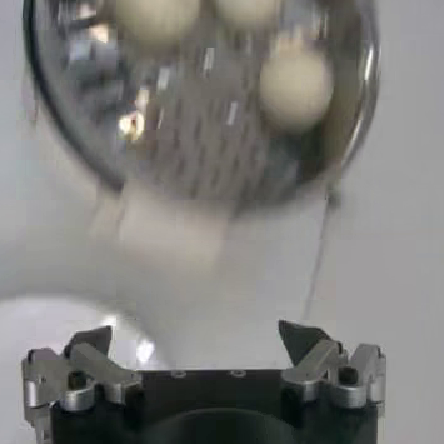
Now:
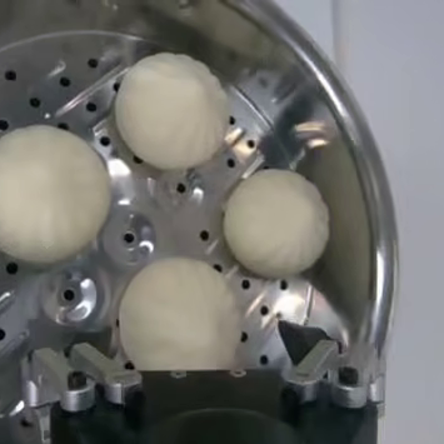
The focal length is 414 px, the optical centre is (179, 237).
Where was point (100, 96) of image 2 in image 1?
out of view
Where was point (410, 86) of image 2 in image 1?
[411, 57]
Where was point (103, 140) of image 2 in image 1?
out of view
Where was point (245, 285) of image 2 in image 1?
[262, 125]
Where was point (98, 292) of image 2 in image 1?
[169, 82]
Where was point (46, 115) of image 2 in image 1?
out of view
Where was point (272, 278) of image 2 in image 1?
[282, 123]
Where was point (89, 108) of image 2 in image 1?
out of view
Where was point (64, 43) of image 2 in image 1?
out of view
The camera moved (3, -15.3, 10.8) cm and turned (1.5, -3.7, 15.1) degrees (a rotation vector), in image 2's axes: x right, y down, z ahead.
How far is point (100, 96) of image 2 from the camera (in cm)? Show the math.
In image 1: out of view, so can't triangulate
Depth by eye ≈ 27.5 cm
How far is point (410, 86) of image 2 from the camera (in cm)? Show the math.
In image 1: (411, 57)
Lens distortion: small
With the camera's turn undone = (411, 57) rotated by (-1.5, 3.7, -15.1) degrees = (388, 5)
Shift in y = 5 − 86 = -81 px
Pixels from centre = 5 − 237 = -232 px
Depth = (focal length × move down − pixels from centre × move ahead) ÷ shift = (414 × (-15.3) − (-232) × 10.8) ÷ (-81) = (-6334.2 − (-2505.6)) ÷ (-81) = -3828.6 ÷ (-81) = 47.3 cm
